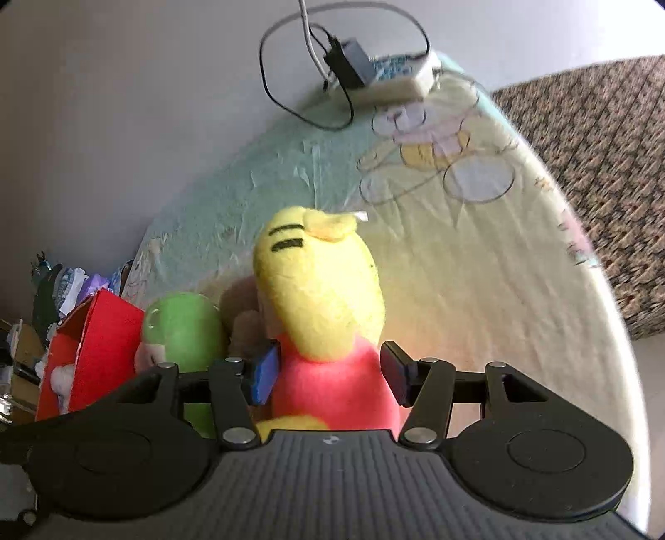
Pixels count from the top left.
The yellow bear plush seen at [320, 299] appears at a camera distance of 5.1 inches.
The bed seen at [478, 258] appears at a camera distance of 8.5 inches.
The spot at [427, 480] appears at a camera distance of 1.8 inches.
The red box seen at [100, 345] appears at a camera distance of 9.9 inches.
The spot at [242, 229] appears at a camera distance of 16.6 inches.
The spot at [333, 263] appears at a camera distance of 5.4 inches.
